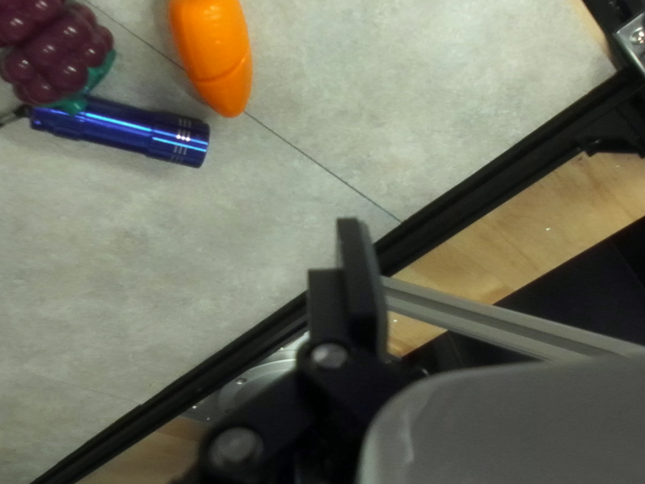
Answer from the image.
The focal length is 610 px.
How much distance lies between the blue flashlight seen at [123, 131] and the black frame rail seen at [501, 179], point to point? In centimetres, please.
23.1

Does the blue flashlight seen at [123, 131] or the black frame rail seen at [501, 179] sit farther from the camera?
black frame rail

What is the direct line distance between point [264, 27] and point [4, 406]? In centimetres, please.
41.2

Is the distance from the camera to point [533, 58] smaller than the distance from the camera to point [361, 363]?
No.

